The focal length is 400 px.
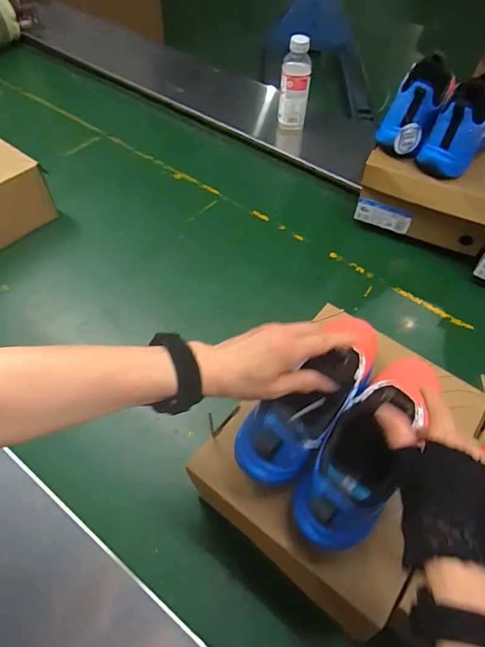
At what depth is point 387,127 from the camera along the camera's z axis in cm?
70.3

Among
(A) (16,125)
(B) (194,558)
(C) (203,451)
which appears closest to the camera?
(C) (203,451)

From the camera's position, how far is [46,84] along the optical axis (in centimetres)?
123.4

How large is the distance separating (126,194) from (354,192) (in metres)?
0.490

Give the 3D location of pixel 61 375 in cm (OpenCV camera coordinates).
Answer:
(-12.5, 3.6, 27.8)

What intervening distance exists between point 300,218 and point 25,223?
21.45 inches

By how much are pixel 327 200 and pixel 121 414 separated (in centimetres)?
62.0

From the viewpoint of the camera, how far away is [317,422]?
1.247 feet

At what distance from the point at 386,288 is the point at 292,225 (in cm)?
24.1

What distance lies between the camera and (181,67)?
1404 mm

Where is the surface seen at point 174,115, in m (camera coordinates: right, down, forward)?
(-0.176, -0.536, 1.077)

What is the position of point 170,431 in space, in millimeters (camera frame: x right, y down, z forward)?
(-104, 156, 573)

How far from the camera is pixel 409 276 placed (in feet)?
2.447

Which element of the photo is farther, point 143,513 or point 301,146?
point 301,146

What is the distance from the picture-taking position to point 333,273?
761mm

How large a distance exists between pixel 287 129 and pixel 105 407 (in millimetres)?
901

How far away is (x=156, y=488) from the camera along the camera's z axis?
1.785ft

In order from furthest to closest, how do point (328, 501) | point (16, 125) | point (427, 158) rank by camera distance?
point (16, 125)
point (427, 158)
point (328, 501)

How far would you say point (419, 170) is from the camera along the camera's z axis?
0.709m

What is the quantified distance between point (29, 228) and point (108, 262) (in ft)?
0.555

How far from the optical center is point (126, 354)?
31.7 centimetres

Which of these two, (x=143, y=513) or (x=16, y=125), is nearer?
(x=143, y=513)

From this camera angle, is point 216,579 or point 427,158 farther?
point 427,158
